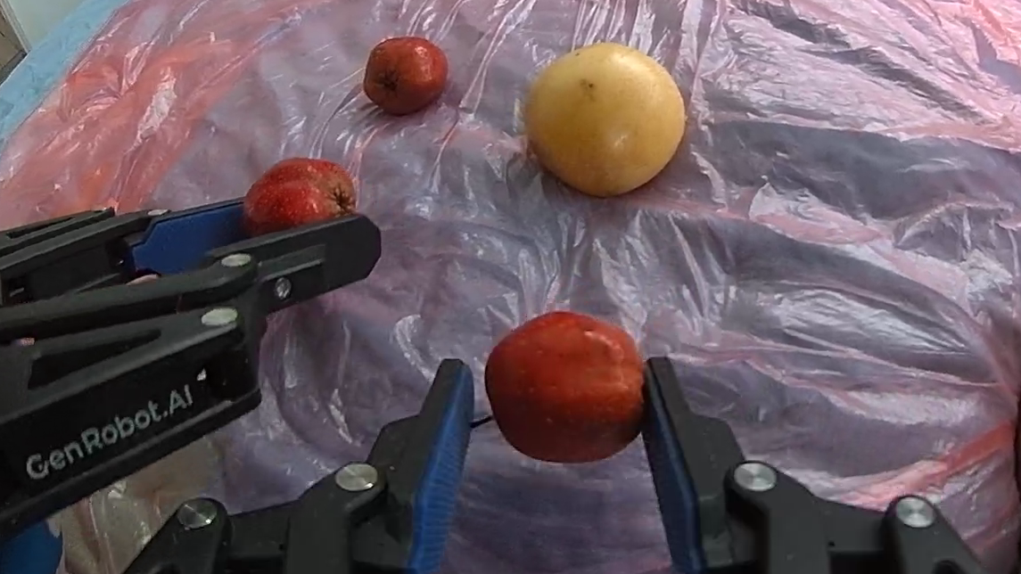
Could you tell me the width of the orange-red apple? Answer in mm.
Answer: 32
